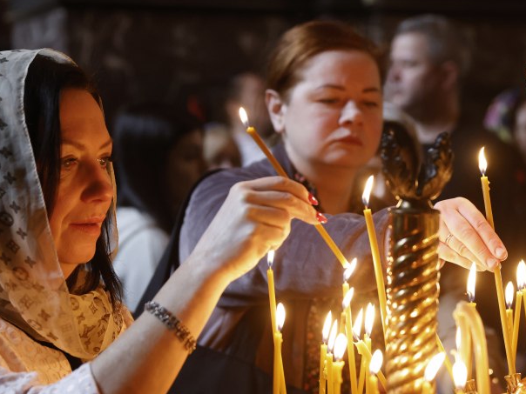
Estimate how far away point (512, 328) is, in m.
1.716
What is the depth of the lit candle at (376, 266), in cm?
149.6
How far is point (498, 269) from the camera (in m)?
1.688
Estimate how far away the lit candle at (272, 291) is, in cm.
153.8
